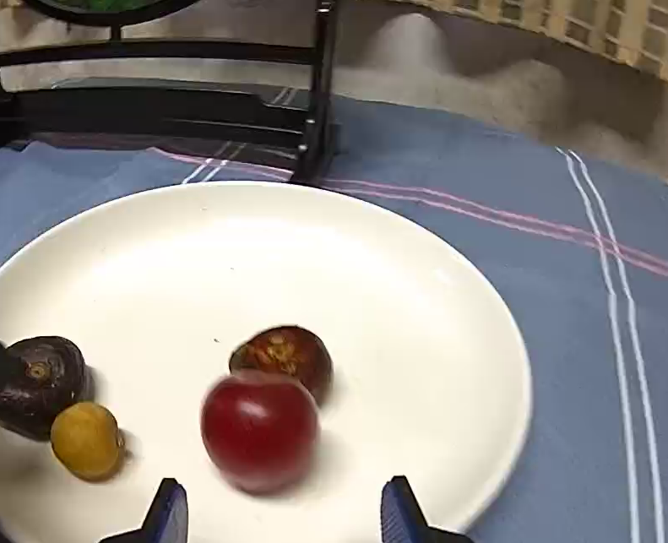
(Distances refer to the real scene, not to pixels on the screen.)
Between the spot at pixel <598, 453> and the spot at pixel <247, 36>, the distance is 102 centimeters.
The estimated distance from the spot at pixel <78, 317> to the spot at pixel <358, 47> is 88 centimeters.
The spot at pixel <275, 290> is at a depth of 28 centimeters.
